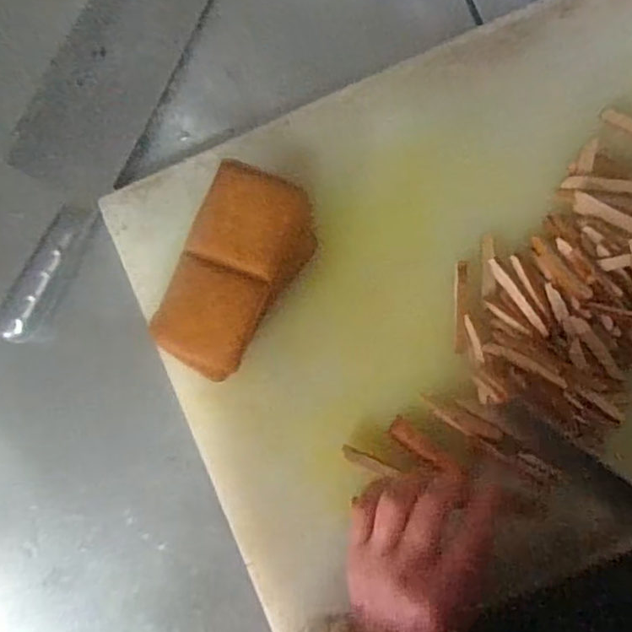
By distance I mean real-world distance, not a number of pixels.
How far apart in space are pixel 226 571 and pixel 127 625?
77 mm

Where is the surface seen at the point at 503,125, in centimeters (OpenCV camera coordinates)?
(13.3, -13.5, 40.8)

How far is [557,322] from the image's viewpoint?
0.384m

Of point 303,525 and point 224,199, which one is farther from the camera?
point 303,525

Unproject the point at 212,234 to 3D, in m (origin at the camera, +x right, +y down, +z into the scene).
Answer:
(-0.063, -0.051, 0.378)

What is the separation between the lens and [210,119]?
47.0cm

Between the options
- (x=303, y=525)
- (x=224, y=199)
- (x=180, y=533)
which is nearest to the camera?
(x=224, y=199)

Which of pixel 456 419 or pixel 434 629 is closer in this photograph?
pixel 434 629

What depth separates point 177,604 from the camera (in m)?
0.468

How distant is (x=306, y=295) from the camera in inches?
16.41

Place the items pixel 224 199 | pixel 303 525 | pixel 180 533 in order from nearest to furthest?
pixel 224 199 < pixel 303 525 < pixel 180 533

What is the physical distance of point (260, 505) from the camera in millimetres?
433

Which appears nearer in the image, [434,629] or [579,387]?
[434,629]

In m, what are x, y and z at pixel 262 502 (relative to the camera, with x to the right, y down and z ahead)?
(-0.036, 0.131, 0.433)

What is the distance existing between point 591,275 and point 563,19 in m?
0.188

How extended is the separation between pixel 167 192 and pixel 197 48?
4.73 inches

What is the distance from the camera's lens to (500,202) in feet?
1.339

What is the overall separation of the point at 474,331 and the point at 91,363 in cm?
28.5

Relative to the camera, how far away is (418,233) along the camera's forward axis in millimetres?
412

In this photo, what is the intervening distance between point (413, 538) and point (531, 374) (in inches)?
5.15

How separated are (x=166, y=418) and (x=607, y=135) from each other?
0.385 m

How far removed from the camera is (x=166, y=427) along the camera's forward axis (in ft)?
1.564

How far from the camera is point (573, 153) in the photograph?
0.401 meters
